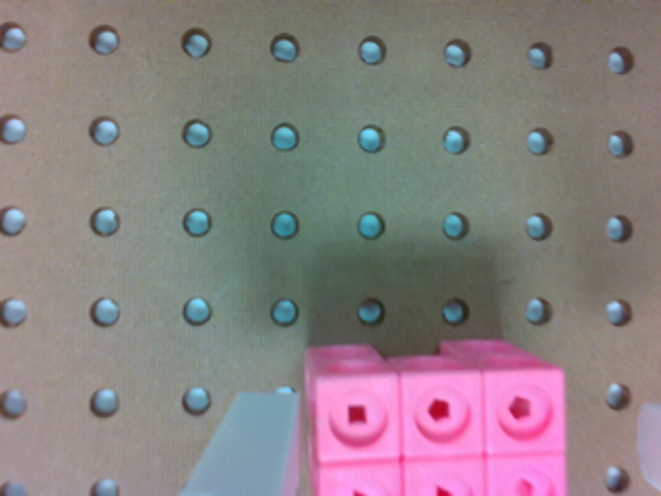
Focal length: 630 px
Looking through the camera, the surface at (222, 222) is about 182 mm away.
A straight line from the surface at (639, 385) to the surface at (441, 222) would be 79 mm long.
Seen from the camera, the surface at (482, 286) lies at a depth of 190 mm.
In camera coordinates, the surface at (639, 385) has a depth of 195 mm.
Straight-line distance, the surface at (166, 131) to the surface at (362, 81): 58 mm.
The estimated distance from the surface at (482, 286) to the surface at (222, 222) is 79 mm.
